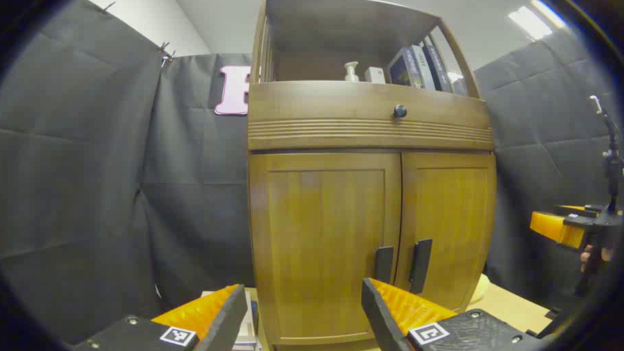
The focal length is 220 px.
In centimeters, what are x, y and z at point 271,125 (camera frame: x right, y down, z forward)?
(-8.5, -12.3, 45.0)

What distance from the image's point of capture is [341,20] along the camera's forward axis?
0.571m

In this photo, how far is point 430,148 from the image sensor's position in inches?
18.80

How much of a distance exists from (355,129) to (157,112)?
3.120 ft

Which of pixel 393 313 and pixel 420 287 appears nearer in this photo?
pixel 393 313

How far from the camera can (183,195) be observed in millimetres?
839

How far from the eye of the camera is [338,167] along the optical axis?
0.451m

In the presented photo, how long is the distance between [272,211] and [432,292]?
0.497 meters

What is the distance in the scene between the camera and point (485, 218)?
46.9 cm

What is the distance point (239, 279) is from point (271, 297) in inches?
21.72

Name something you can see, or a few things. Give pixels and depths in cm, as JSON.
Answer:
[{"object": "shoe cabinet", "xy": [370, 218], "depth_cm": 45.1}]

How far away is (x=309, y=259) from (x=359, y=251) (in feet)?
0.358

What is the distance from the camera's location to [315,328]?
1.401 feet

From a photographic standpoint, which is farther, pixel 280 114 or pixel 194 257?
pixel 194 257

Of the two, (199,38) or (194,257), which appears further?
(199,38)

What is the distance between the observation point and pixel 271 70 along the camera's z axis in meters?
0.653

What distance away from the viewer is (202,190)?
2.884 feet

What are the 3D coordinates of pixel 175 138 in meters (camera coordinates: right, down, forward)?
(-0.629, -0.202, 0.857)
